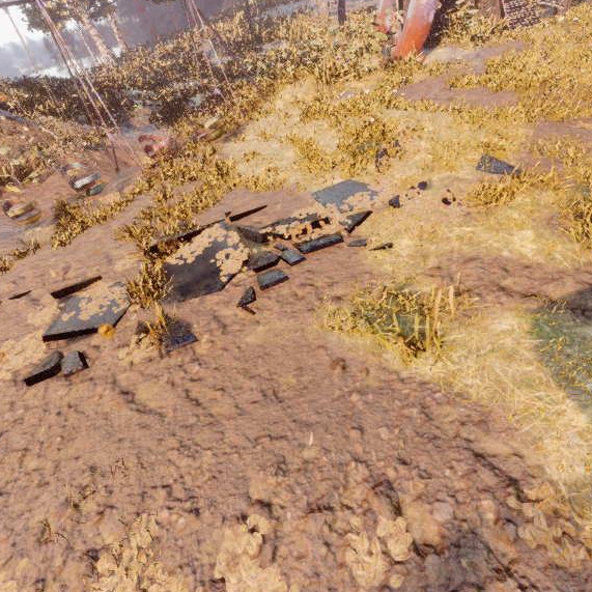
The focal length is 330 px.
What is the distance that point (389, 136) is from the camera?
34.5 feet

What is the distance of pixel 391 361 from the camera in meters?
5.31

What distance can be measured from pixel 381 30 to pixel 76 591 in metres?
32.9

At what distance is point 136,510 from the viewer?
4.18 meters

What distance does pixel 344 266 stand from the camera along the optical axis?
722cm

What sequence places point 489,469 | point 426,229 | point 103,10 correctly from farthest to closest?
point 103,10 → point 426,229 → point 489,469

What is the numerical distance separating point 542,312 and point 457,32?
2329cm

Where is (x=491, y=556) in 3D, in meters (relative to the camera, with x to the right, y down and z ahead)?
(1.88, 2.49, 3.27)

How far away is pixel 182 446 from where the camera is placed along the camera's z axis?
4662 mm

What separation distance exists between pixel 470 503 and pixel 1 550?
5608mm

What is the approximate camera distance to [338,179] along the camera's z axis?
33.7ft

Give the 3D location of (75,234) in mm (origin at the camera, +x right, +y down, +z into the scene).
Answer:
(-7303, -2052, 10995)

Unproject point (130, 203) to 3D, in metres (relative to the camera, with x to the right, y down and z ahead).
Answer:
(-6.12, -3.44, 12.21)

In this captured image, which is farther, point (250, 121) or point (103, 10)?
point (103, 10)

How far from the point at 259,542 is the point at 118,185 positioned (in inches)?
593

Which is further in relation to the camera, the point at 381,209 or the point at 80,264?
the point at 80,264

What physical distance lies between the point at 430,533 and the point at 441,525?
14 cm

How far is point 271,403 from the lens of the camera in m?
5.17

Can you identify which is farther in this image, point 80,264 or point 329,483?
point 80,264

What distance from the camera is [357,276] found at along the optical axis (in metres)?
6.91

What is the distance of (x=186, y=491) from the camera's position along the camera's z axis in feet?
13.8

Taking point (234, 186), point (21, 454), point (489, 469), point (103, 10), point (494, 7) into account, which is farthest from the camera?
point (103, 10)

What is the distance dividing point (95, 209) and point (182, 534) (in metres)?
12.1
